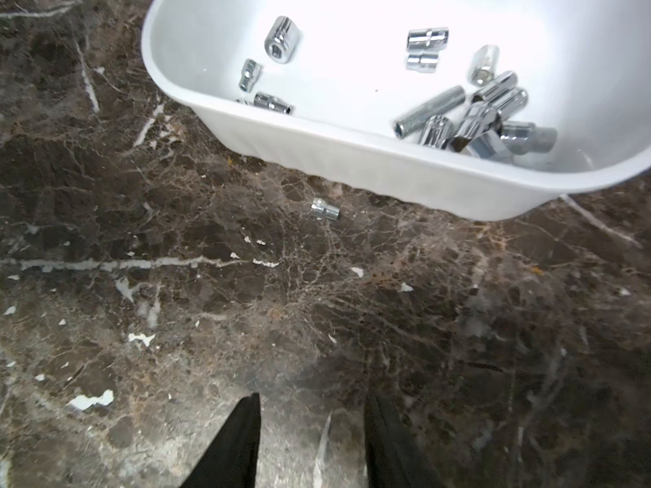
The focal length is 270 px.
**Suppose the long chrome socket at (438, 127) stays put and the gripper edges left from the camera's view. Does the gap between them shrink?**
no

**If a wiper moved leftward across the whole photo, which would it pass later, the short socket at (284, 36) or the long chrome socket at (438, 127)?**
the short socket

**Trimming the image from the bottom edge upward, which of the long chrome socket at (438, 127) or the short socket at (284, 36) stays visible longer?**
the short socket

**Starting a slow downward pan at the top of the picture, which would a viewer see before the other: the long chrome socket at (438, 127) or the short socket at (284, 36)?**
the short socket

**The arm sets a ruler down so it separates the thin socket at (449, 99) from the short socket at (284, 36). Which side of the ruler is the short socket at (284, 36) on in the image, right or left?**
left

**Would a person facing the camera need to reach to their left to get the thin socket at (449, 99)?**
yes

